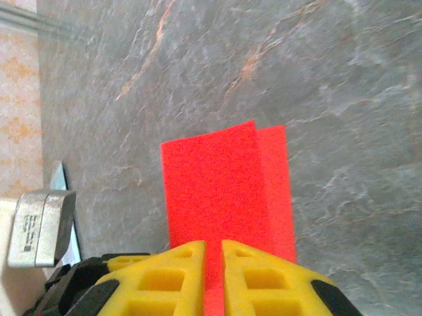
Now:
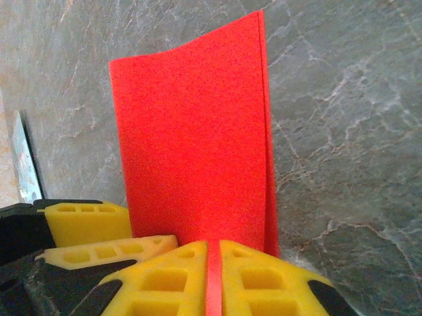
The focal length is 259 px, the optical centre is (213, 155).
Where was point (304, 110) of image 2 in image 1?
[310, 192]
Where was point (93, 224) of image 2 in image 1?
hidden
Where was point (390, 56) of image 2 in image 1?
[359, 168]
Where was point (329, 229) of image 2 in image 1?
[330, 272]
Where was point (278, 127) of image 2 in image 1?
[293, 201]
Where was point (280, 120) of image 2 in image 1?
[295, 197]
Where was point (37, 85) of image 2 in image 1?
[84, 143]
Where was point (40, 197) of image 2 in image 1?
[75, 239]
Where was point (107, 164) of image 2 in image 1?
[150, 215]
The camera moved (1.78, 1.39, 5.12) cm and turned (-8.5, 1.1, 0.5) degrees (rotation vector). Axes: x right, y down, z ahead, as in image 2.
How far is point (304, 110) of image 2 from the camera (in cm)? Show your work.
In image 1: (310, 192)
Lens distortion: small
Without the rotation = (310, 192) rotated by (8.5, -1.1, -0.5) degrees = (304, 152)
Disparity in y = 152 − 110 = 42 px
Pixels from centre = 152 − 155 = -3 px
Depth = (focal length × move down − pixels from centre × move ahead) / disparity = (259 × 1.39 − (-3) × 5.12) / 42 = (360.01 − (-15.36)) / 42 = 375.37 / 42 = 8.9 cm
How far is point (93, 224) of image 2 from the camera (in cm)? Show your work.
In image 1: hidden, so can't triangulate
Depth by eye ≈ 15.4 cm
